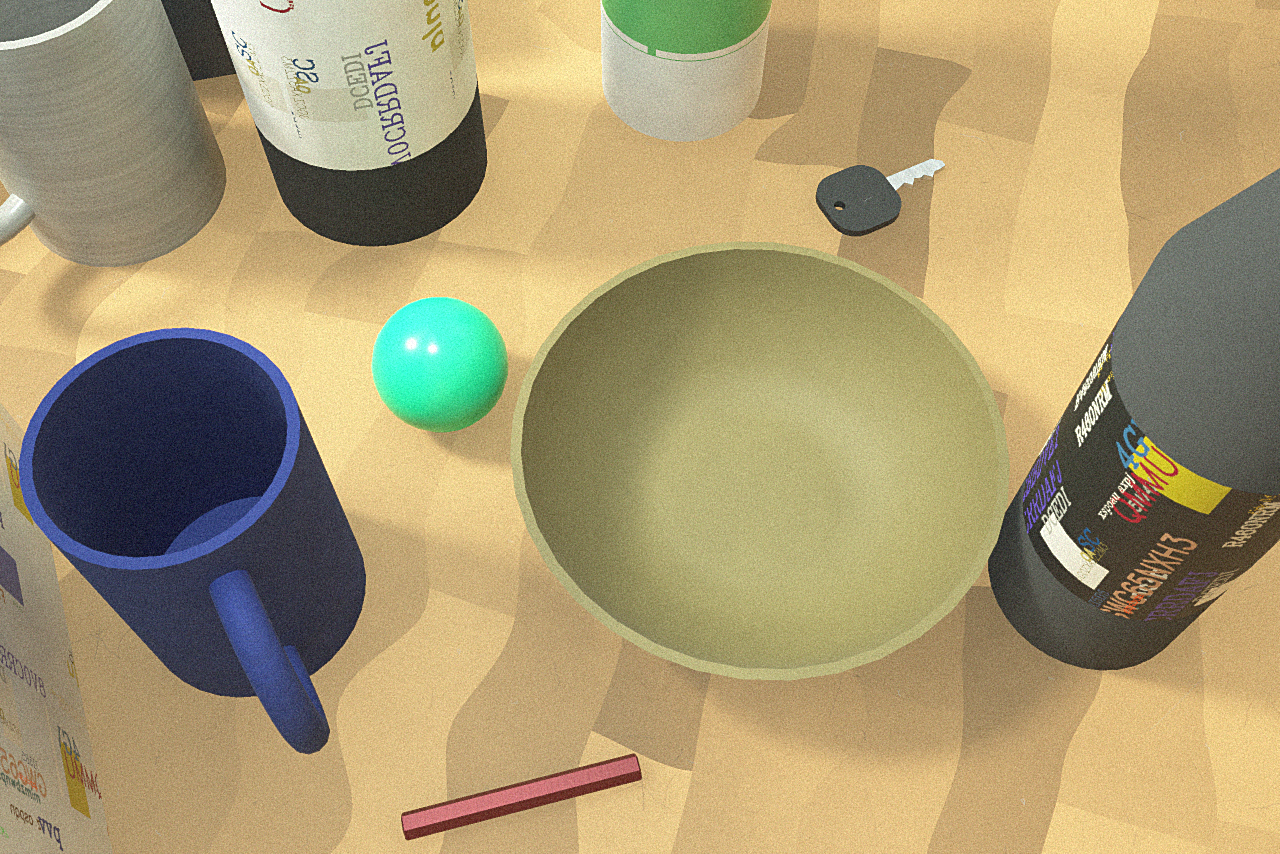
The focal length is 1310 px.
Please report the distance between the lens and the key at (868, 196). Report lengths in centimetres. Roughly is fine. Answer in a sentence.
The photo places the key at (868, 196) at a depth of 46 cm.
From the camera, how far is the mug at (178, 482) (centimetres)? Roughly is fine. Answer in a sentence.
As far as I can tell, the mug at (178, 482) is 38 cm from the camera.
I'm checking: the bowl at (760, 460) further than 70 cm from the camera? True or false?
false
What's the z-distance of the spot at (962, 295) from the camera (centimetres)? Roughly is fine. Answer in a sentence.
In camera coordinates, the spot at (962, 295) has a depth of 45 cm.
Which is nearer to the camera, would you say: the spot at (109, 686) or the spot at (630, 89)? Answer in a sentence.
Of the spot at (109, 686) and the spot at (630, 89), the shallower in depth is the spot at (109, 686).
